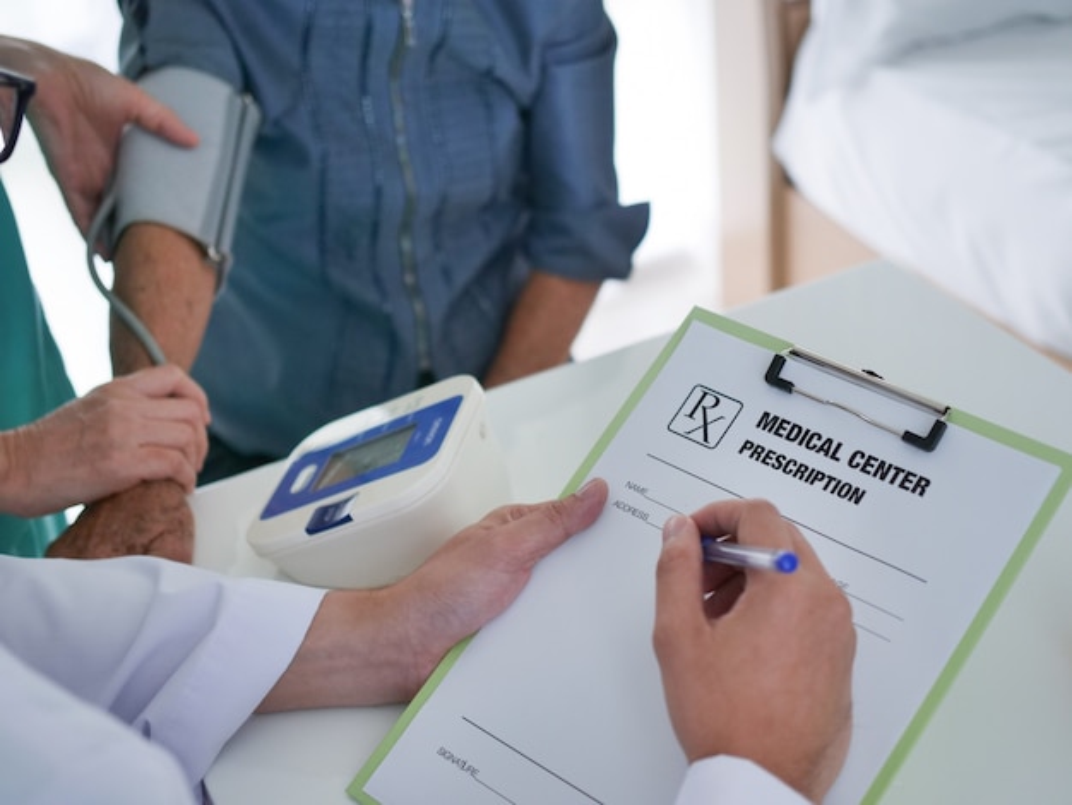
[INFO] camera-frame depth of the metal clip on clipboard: 89.3 cm
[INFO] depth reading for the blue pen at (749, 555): 82.0 cm
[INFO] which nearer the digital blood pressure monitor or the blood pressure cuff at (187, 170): The digital blood pressure monitor
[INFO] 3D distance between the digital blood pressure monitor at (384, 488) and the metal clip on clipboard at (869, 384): 28.4 cm
